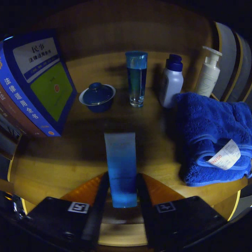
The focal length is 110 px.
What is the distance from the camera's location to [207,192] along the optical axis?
0.394 ft

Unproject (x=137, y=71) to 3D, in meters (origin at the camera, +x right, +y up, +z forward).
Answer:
(0.019, 0.105, 0.170)

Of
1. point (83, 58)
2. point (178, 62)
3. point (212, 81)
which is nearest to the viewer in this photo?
point (178, 62)

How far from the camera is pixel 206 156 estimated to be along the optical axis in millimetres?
108

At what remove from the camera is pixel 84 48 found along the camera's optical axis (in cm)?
19.6

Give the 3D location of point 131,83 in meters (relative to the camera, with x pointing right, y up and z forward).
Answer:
(0.010, 0.092, 0.201)

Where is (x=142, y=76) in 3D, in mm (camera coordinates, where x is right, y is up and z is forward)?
(28, 99, 180)

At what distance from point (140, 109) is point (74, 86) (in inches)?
8.16

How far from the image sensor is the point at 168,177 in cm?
15.1

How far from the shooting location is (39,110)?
0.501 feet

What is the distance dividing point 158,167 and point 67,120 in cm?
22.4

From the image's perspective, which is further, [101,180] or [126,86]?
[126,86]

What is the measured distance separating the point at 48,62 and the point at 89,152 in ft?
0.734

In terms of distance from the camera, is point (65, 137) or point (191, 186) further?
point (65, 137)

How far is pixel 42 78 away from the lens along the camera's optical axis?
15.1 cm

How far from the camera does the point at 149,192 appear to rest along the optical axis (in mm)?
89

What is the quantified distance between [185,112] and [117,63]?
0.210m

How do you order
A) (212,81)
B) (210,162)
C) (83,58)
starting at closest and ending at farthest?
(210,162)
(212,81)
(83,58)

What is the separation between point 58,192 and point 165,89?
298 millimetres

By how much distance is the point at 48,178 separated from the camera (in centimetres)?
15.4

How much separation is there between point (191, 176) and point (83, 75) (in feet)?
1.111

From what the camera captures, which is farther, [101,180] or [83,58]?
[83,58]

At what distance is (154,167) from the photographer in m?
0.165
